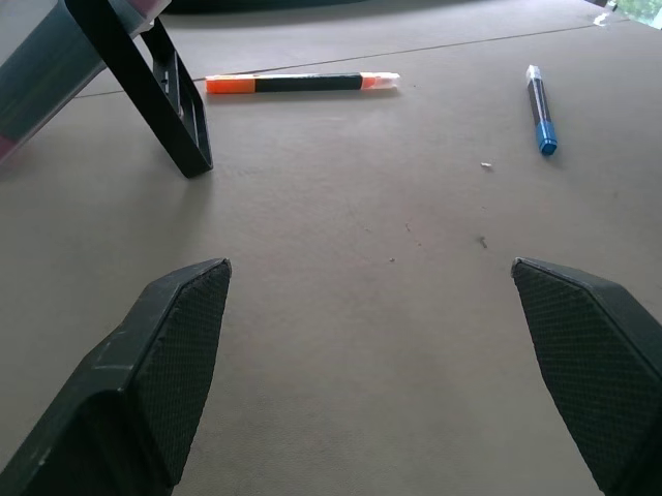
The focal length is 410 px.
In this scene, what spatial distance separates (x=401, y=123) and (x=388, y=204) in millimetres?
90

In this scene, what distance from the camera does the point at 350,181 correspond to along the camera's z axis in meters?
0.253

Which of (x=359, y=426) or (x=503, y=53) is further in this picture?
(x=503, y=53)

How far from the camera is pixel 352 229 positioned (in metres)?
0.228

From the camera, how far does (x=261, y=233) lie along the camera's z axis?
0.222 meters

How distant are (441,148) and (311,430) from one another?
206 millimetres

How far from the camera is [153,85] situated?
0.645 ft

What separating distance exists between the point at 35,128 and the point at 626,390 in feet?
0.805

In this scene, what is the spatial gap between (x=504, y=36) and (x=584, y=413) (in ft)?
1.605

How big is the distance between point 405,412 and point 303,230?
0.356 feet

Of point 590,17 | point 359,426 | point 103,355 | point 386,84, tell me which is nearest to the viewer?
point 103,355

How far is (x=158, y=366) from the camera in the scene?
0.063 m

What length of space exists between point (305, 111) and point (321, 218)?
0.367 ft

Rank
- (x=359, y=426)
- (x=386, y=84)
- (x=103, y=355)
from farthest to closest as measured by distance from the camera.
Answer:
(x=386, y=84) → (x=359, y=426) → (x=103, y=355)

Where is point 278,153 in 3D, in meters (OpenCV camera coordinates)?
(-0.034, -0.062, 0.266)

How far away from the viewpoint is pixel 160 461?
63 mm

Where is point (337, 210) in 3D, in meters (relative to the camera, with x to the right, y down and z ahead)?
(0.004, -0.022, 0.237)

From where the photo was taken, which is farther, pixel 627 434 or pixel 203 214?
pixel 203 214

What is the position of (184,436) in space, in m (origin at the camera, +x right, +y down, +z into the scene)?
(-0.026, 0.033, 0.071)

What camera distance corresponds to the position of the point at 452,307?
0.195 meters

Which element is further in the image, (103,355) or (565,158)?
(565,158)

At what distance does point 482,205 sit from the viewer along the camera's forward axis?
0.244 m

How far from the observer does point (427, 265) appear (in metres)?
0.213
